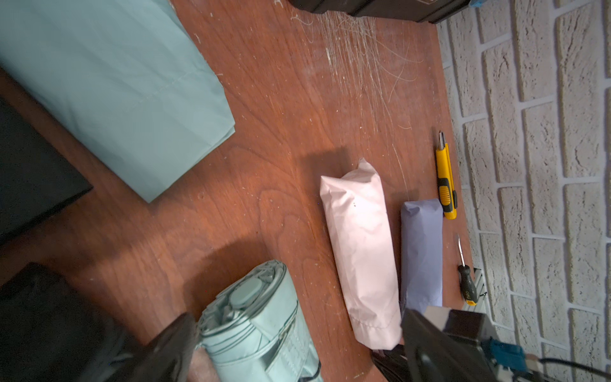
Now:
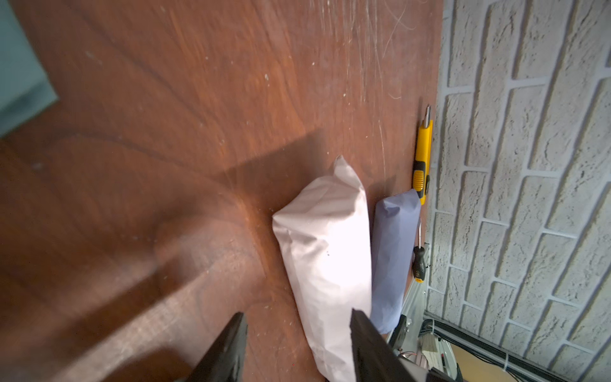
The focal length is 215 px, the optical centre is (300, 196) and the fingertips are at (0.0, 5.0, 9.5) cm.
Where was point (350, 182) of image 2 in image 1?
[369, 171]
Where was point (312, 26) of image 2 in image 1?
[335, 91]
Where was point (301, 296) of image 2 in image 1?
[339, 246]
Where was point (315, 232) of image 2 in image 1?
[345, 187]
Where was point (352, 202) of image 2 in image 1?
[369, 177]
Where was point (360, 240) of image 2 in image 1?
[377, 204]
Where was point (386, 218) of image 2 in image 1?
[410, 218]
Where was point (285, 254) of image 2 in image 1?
[328, 212]
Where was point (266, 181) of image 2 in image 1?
[312, 176]
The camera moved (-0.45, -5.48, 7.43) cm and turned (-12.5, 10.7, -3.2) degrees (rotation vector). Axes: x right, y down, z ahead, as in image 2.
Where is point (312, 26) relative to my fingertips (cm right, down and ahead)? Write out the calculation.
Same point in image 1: (335, 91)
Lens distortion: small
Corrected for the turn = (335, 91) rotated by (12.5, -10.7, 3.2) degrees = (304, 29)
Parallax in x = 304 - 312 = -8 px, too small to triangulate
Depth ~ 13.5 cm
Right of the camera ~ 0.8 cm
Down from the camera ~ -10.1 cm
Offset = (right, down, depth) - fingertips = (0.8, -10.1, 13.5) - (0.0, 5.0, 9.5) = (0.8, -15.1, 4.0) cm
Between the fingers? no
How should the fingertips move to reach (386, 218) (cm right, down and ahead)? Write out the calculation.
Same point in image 1: (410, 218)
Lens distortion: small
Corrected for the turn = (410, 218) rotated by (12.5, -10.7, 3.2) degrees = (363, 176)
Parallax in y = 176 - 218 = -42 px
Pixels from centre = 176 - 196 = -20 px
Depth = (focal length * move down - pixels from centre * move ahead) / parallax = (215 * (-5.48) - (-20) * 7.43) / (-42) = (-1178.2 - (-148.6)) / (-42) = -1029.6 / (-42) = 24.5 cm
Right of the camera = (x - centre x) * depth / focal length = (386 - 300) * 24.5 / 215 = 9.8 cm
Down from the camera = (y - centre y) * depth / focal length = (218 - 196) * 24.5 / 215 = 2.5 cm
Offset = (right, down, depth) - fingertips = (9.8, 2.5, 24.5) - (0.0, 5.0, 9.5) = (9.8, -2.5, 15.0) cm
Between the fingers? no
